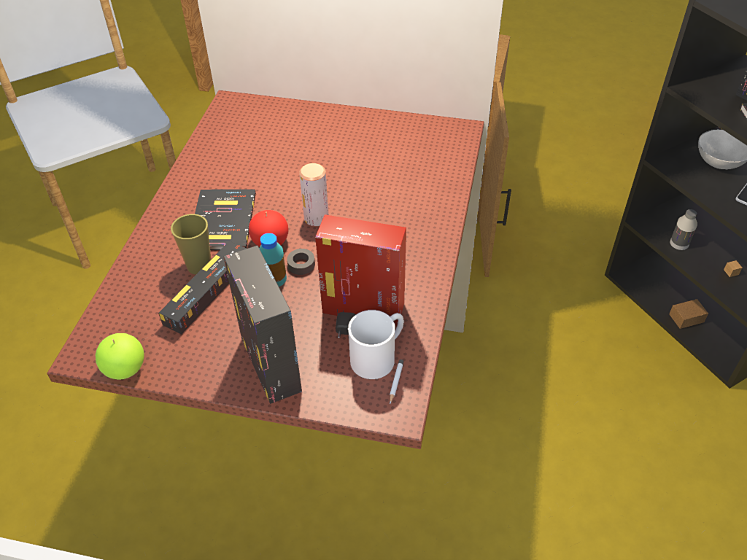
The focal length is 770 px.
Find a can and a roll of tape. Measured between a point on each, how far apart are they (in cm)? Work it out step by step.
Can: pixel (314, 193), depth ≈ 156.5 cm
Roll of tape: pixel (300, 256), depth ≈ 156.8 cm
Offset in the image plane ≈ 13.0 cm
Depth offset = 156.8 - 156.5 = 0.3 cm
Straight-line distance = √(offset in the image plane² + depth offset²) = √(13.0² + 0.3²) = 13.0 cm
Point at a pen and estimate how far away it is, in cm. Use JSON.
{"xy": [396, 380], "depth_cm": 136.1}
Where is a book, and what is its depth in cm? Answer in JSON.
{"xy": [227, 215], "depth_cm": 164.8}
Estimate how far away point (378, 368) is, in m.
1.353
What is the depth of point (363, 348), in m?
1.312
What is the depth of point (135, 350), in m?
1.347
